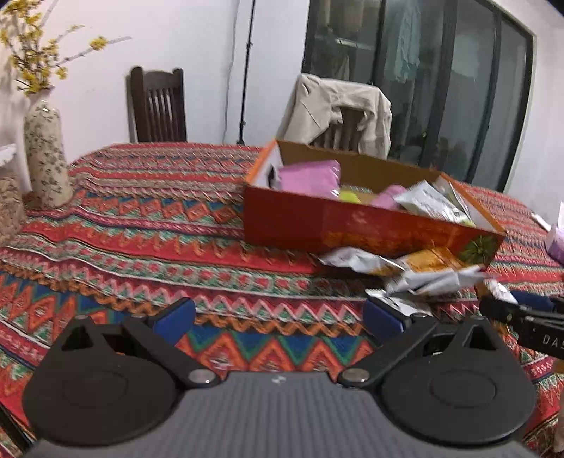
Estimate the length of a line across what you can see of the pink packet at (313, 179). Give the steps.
Real size ~ 7.1 cm
Edges: (279, 179), (339, 179)
Size in pixels = 339 - 279 = 60 px
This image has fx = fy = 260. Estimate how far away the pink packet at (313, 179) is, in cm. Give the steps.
Distance from the camera = focal length * real size / size in pixels = 260 * 7.1 / 60 = 30.8 cm
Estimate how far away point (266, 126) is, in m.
1.743
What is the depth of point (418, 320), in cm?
8.8
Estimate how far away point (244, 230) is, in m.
0.283
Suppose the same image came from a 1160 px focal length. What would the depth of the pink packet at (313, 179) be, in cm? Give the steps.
Distance from the camera = focal length * real size / size in pixels = 1160 * 7.1 / 60 = 137.3 cm
